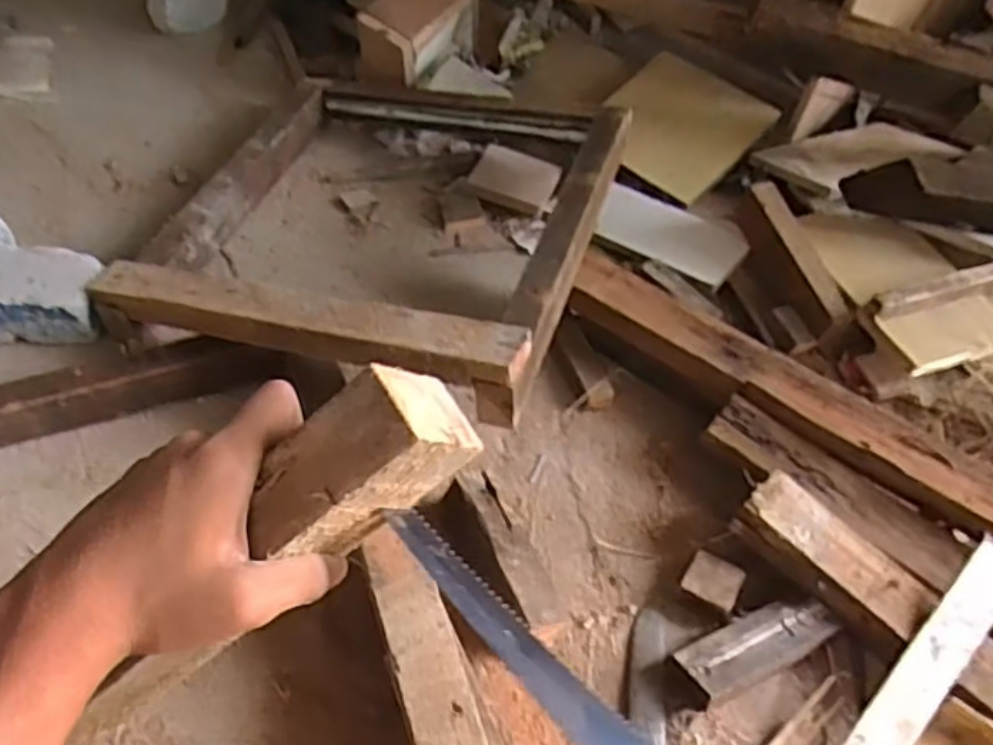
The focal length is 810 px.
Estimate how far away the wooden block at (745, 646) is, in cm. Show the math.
Edges: (691, 680), (827, 609)
Actual size ≈ 14.0 cm
Size in the image = √((827 − 691)² + (680 − 609)²) = 153 px
Distance from the camera = focal length × actual size / size in the image = 810 × 14.0 / 153 = 74.1 cm
